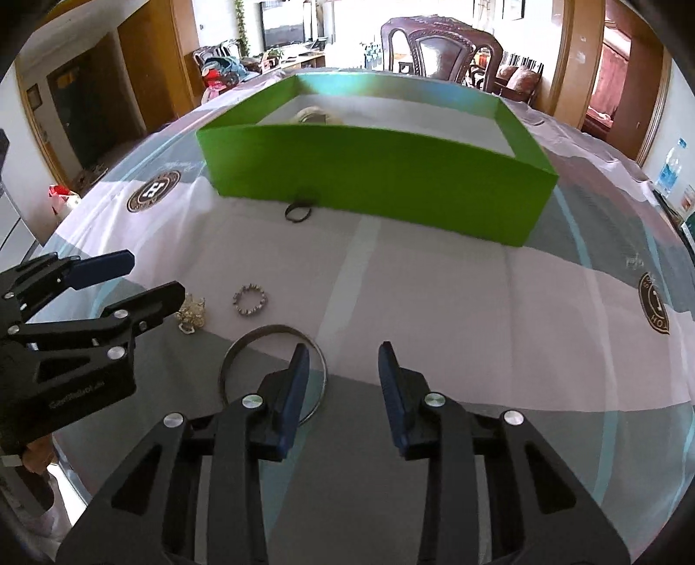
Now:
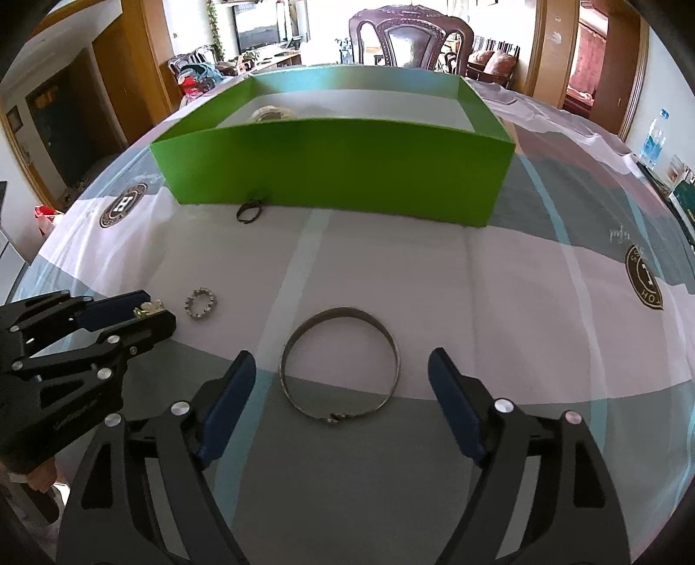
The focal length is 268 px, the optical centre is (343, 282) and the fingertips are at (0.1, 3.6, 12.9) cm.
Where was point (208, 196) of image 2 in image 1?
[252, 191]
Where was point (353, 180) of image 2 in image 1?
[406, 192]
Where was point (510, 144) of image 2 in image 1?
[553, 176]
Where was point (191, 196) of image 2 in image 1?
[233, 189]
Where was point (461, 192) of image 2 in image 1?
[504, 214]
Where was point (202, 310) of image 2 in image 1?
[252, 307]
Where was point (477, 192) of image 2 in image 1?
[519, 215]
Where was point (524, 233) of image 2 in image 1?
[553, 255]
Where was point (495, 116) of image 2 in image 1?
[538, 144]
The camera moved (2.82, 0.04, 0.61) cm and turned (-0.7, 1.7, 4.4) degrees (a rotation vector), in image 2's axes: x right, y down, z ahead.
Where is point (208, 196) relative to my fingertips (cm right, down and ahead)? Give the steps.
Same point in image 1: (252, 191)
Lens distortion: too large to triangulate
Depth ~ 20.5 cm
Right of the camera ~ -11.9 cm
Down from the camera ~ -7.6 cm
Offset = (right, down, depth) - fingertips = (-11.9, -7.6, 20.5) - (0.1, 3.6, 12.9) = (-12.0, -11.2, 7.6) cm
Between the fingers? no
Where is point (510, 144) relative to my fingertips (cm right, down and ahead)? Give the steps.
Same point in image 1: (553, 176)
Lens distortion: too large to triangulate
Depth ~ 11.9 cm
Right of the camera ~ 9.8 cm
Down from the camera ~ -8.1 cm
Offset = (right, down, depth) - fingertips = (9.8, -8.1, 11.9) - (0.1, 3.6, 12.9) = (9.7, -11.7, -1.0) cm
Between the fingers? no
